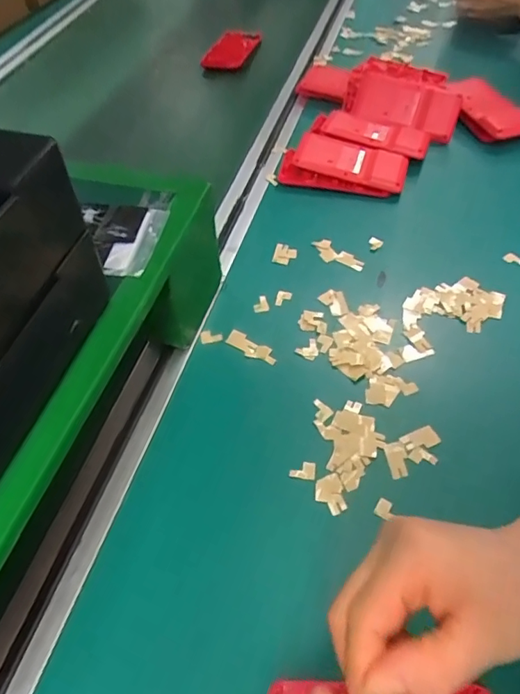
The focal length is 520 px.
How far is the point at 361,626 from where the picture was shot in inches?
8.31

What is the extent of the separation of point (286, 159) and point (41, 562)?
1.489 ft

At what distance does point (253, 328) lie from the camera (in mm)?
453

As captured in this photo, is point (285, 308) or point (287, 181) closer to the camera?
point (285, 308)

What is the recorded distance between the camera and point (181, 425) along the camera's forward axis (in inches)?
18.70

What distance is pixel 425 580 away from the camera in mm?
210

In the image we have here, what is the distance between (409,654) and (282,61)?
1.20 metres

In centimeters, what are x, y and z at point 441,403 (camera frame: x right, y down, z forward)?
(14.6, 4.5, 41.5)

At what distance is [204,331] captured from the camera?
452mm

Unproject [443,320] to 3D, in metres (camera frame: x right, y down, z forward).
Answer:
(0.160, -0.023, 0.451)

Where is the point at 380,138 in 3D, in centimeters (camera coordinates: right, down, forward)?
(13.7, -23.6, 58.8)

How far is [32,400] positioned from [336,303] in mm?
265

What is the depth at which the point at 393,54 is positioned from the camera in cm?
76.2

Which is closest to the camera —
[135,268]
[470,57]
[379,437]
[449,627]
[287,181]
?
[449,627]

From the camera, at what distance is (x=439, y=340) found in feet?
1.44

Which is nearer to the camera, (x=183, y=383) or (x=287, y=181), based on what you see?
(x=183, y=383)

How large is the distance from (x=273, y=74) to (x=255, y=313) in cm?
92.5

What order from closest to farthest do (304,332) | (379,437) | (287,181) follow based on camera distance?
(379,437) < (304,332) < (287,181)

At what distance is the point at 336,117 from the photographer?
0.61 m

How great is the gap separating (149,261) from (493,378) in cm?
28.7

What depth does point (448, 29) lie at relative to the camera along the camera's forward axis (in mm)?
795

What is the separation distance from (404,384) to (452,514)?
0.370ft

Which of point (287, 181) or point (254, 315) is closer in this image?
point (254, 315)
